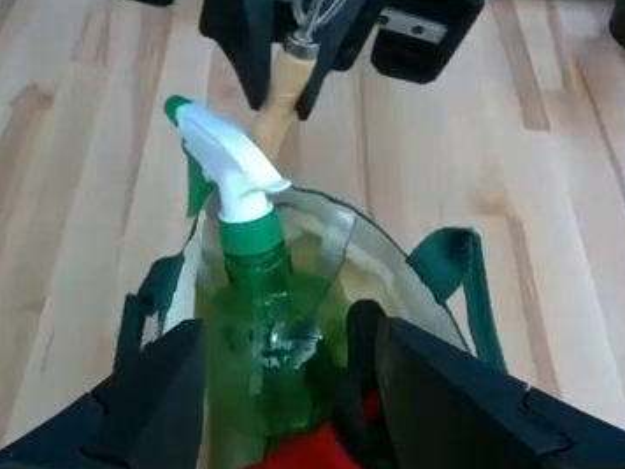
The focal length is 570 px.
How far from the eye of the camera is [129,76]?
518mm

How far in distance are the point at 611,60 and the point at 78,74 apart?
0.51 m

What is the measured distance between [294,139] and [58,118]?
0.676 ft

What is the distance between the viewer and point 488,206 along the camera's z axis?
0.48 meters

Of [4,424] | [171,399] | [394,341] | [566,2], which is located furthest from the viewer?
[566,2]

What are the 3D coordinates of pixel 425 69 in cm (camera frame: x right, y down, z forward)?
(6.2, -9.2, 33.3)

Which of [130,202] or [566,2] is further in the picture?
[566,2]

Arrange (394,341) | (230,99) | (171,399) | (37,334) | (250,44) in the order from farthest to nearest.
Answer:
(230,99) > (37,334) > (250,44) > (394,341) > (171,399)

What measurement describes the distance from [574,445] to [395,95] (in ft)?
1.63

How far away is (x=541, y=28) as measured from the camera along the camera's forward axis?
24.04 inches

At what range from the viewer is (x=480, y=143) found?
513 mm

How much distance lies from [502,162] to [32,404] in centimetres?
40.9

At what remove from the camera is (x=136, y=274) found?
40.6cm

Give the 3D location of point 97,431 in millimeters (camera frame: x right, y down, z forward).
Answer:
(-24, 22, 62)

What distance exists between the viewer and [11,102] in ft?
1.59

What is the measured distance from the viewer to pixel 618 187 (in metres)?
0.50

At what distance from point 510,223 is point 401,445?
399mm

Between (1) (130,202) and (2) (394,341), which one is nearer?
(2) (394,341)

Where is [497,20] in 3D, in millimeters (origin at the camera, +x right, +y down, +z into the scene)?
(187, -219, 613)

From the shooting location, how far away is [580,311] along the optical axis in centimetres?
43.0

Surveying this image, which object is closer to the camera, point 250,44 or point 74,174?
point 250,44

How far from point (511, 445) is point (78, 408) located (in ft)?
0.17

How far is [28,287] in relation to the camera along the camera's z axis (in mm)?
390
